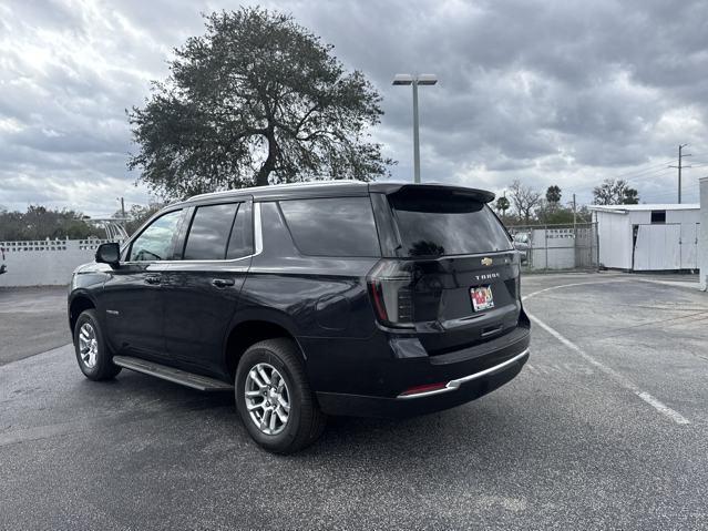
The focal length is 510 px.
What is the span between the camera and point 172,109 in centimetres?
2021

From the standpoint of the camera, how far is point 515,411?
4338 millimetres

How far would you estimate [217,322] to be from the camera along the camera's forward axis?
392cm

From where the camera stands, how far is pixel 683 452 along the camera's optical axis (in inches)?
137

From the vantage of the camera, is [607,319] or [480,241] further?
[607,319]

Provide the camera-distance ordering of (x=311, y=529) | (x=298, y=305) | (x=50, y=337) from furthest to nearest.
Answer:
(x=50, y=337) → (x=298, y=305) → (x=311, y=529)

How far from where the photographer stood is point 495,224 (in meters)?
4.17

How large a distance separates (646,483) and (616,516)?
49 cm

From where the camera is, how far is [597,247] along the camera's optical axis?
2183 cm

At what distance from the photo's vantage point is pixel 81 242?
1964 cm

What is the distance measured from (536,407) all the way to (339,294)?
2.37 m

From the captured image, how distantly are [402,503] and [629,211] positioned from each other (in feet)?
67.9

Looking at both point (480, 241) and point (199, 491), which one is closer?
point (199, 491)

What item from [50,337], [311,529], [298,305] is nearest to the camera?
[311,529]

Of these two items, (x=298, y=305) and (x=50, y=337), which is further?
(x=50, y=337)

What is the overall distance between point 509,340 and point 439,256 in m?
0.98

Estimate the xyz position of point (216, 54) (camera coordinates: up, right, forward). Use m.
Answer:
(8.37, -5.46, 20.18)

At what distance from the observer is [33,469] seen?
3.49 meters

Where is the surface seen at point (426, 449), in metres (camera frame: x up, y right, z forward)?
(-1.32, 0.52, 3.64)

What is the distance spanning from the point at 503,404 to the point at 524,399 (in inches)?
10.3

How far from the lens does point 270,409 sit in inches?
143

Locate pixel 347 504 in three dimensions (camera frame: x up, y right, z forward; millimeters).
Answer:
(-1382, -38, 2932)

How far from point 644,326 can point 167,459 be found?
25.6 feet
